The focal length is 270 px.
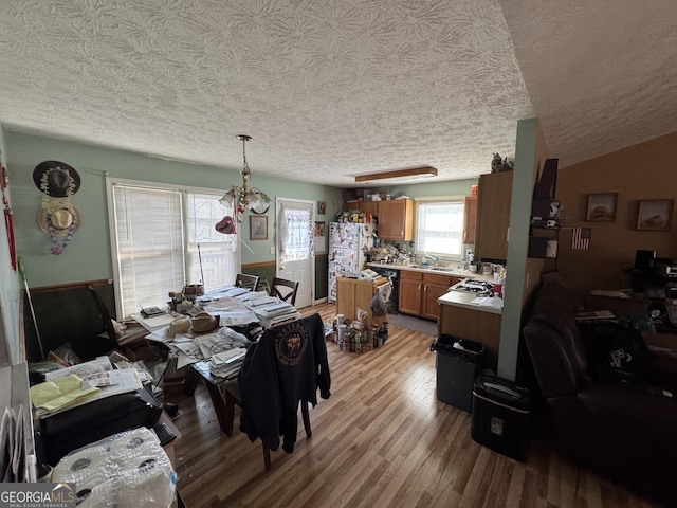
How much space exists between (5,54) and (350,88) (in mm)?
1527

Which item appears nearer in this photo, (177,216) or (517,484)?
(517,484)

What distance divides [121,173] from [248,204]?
1518 mm

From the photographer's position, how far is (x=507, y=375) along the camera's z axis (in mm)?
2041

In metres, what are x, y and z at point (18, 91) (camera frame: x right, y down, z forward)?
(-1.83, -0.93, 1.53)

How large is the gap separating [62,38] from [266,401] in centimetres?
192

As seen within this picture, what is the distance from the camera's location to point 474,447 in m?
1.93

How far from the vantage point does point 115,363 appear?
66.6 inches

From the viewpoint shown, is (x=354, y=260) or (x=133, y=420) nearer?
(x=133, y=420)

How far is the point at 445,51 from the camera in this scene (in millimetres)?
1129

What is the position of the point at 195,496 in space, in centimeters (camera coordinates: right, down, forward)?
(-83, 140, 154)

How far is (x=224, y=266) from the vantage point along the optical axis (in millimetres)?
3857

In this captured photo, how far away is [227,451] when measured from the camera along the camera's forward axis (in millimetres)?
1865

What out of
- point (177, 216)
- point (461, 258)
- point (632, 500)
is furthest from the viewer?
point (461, 258)

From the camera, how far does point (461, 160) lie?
122 inches

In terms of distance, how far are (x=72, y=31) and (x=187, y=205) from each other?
8.42 ft

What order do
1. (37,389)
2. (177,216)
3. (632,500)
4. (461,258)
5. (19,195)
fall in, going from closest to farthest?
1. (37,389)
2. (632,500)
3. (19,195)
4. (177,216)
5. (461,258)

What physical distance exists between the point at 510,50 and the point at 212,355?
2284 mm

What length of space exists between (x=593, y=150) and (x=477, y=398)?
3105 millimetres

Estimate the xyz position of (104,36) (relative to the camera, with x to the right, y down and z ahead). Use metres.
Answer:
(-0.91, -0.84, 1.04)

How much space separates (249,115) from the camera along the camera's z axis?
72.5 inches

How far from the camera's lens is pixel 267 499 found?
5.04 ft
